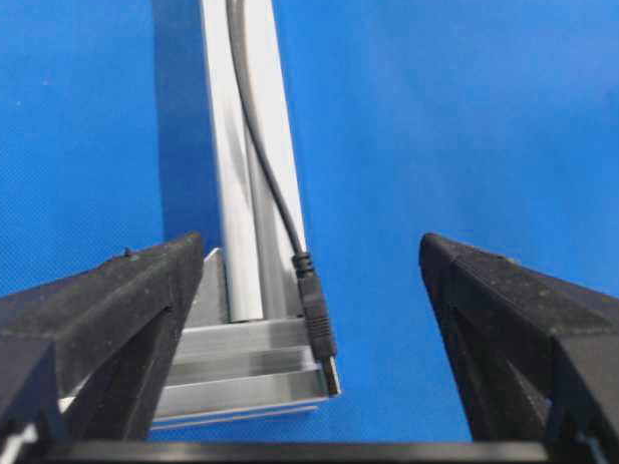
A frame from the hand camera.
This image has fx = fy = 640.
Q: distance the spot at pixel (499, 183) and the spot at pixel (530, 222)
(A) 5.0 cm
(B) 10.9 cm
(C) 2.3 cm
A: (C) 2.3 cm
Q: What depth would a depth sensor at the camera report for the spot at pixel (499, 183)?
(A) 17.8 cm
(B) 30.0 cm
(C) 10.5 cm
(D) 6.2 cm
A: (B) 30.0 cm
Q: distance from camera to the spot at pixel (530, 222)?
(A) 14.4 cm
(B) 29.4 cm
A: (B) 29.4 cm
Q: What's the depth of the spot at pixel (587, 260) in this frame?
(A) 16.2 cm
(B) 29.2 cm
A: (B) 29.2 cm
Q: What's the depth of the spot at pixel (380, 248) in this frame?
(A) 59.5 cm
(B) 27.7 cm
A: (B) 27.7 cm
Q: Depth order question: does the spot at pixel (321, 132) come after the spot at pixel (201, 363) going away from the camera?
(A) Yes
(B) No
A: (A) Yes
Q: Say the depth of the spot at pixel (268, 337).
(A) 11.2 cm
(B) 22.6 cm
(C) 2.8 cm
(D) 5.6 cm
A: (B) 22.6 cm
